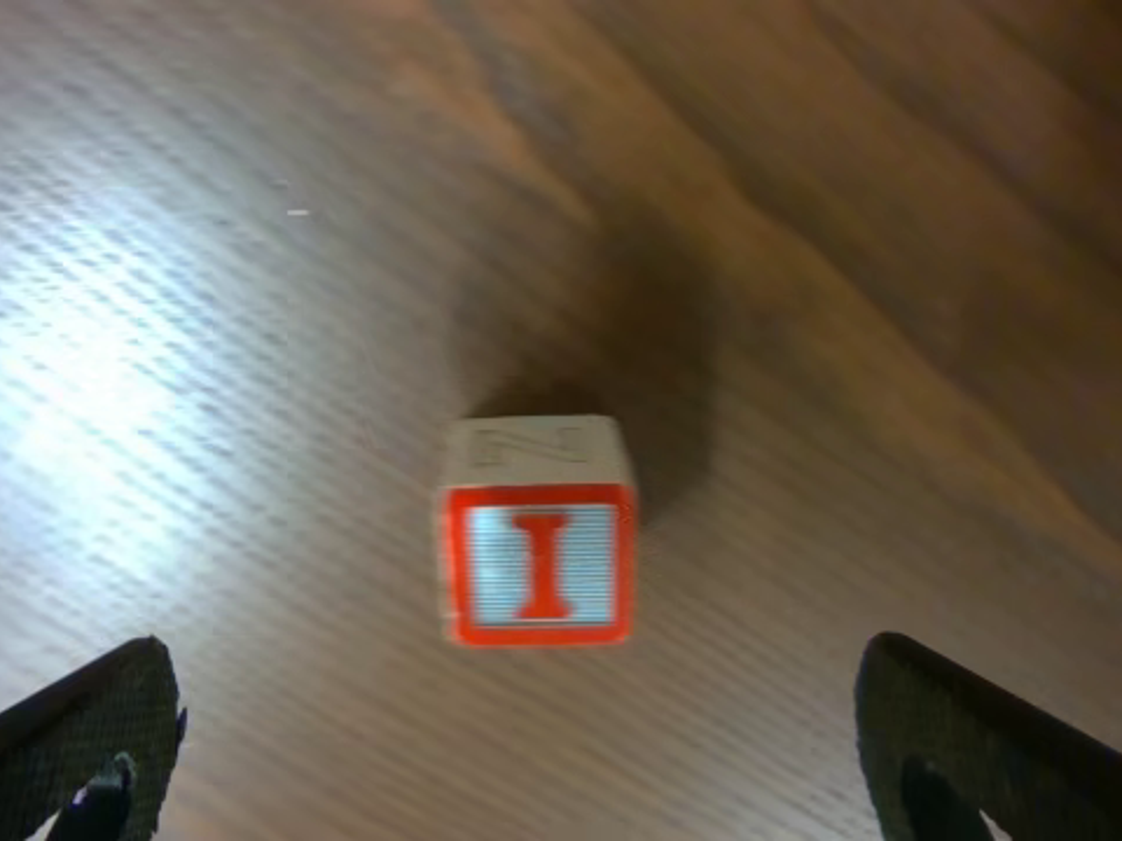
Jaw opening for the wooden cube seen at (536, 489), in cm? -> Around 3.0 cm.
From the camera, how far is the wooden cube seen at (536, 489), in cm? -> Around 11.7 cm.
